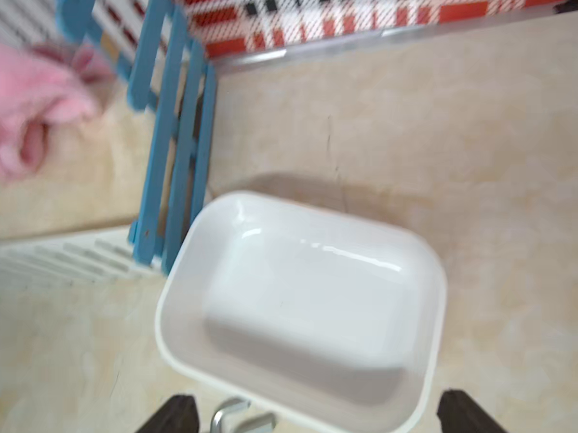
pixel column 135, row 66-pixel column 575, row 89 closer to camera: Pixel column 135, row 66
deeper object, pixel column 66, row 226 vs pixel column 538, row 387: Pixel column 66, row 226
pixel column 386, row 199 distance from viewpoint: 14.6in
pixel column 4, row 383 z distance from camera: 15.3in
